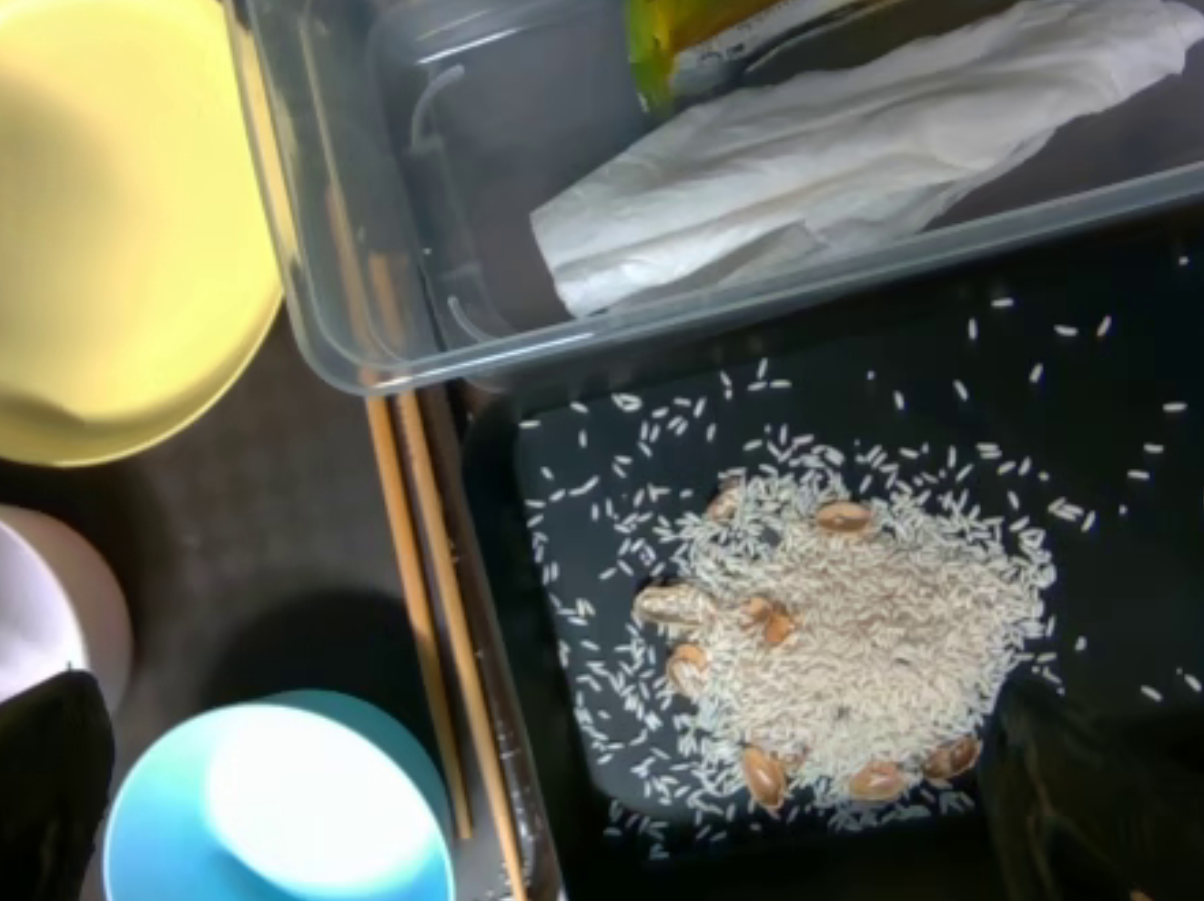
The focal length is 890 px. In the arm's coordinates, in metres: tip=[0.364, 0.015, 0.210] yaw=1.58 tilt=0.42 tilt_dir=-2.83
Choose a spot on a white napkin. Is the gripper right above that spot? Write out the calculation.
White napkin: pixel (820, 162)
Going straight down, the gripper lands at: (620, 516)
Gap right in the image ~ 0.061 m
Gap up in the image ~ 0.112 m
Image right, in the arm's axes = (cos(yaw), sin(yaw)) = (cos(1.58), sin(1.58)) = (-0.009, 1.000)
Image up, in the arm's axes = (-sin(yaw), cos(yaw)) = (-1.000, -0.009)
Move = gap right * image right + gap up * image up = 0.061 * (-0.009, 1.000) + 0.112 * (-1.000, -0.009) = (-0.113, 0.060) m
Goal = tip + move = (0.364, 0.015) + (-0.113, 0.060) = (0.251, 0.075) m
Length of the move = sqrt((-0.113)**2 + 0.060**2) = 0.128 m
Lined up (within 0.02 m)? 0.128 >= 0.02, so no
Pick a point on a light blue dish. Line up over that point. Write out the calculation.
Light blue dish: pixel (279, 806)
Going straight down, the gripper lands at: (620, 516)
Gap right in the image ~ -0.126 m
Gap up in the image ~ -0.113 m
Image right, in the arm's axes = (cos(yaw), sin(yaw)) = (cos(1.58), sin(1.58)) = (-0.009, 1.000)
Image up, in the arm's axes = (-sin(yaw), cos(yaw)) = (-1.000, -0.009)
Move = gap right * image right + gap up * image up = -0.126 * (-0.009, 1.000) + (-0.113) * (-1.000, -0.009) = (0.114, -0.125) m
Goal = tip + move = (0.364, 0.015) + (0.114, -0.125) = (0.478, -0.110) m
Length of the move = sqrt(0.114**2 + (-0.125)**2) = 0.169 m
Lined up to begin with (within 0.02 m)? 0.169 >= 0.02, so no
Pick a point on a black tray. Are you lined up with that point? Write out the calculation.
Black tray: pixel (1183, 596)
Going straight down, the gripper lands at: (620, 516)
Gap right in the image ~ 0.183 m
Gap up in the image ~ -0.023 m
Image right, in the arm's axes = (cos(yaw), sin(yaw)) = (cos(1.58), sin(1.58)) = (-0.009, 1.000)
Image up, in the arm's axes = (-sin(yaw), cos(yaw)) = (-1.000, -0.009)
Move = gap right * image right + gap up * image up = 0.183 * (-0.009, 1.000) + (-0.023) * (-1.000, -0.009) = (0.021, 0.183) m
Goal = tip + move = (0.364, 0.015) + (0.021, 0.183) = (0.385, 0.198) m
Length of the move = sqrt(0.021**2 + 0.183**2) = 0.184 m
Lined up (within 0.02 m)? 0.184 >= 0.02, so no
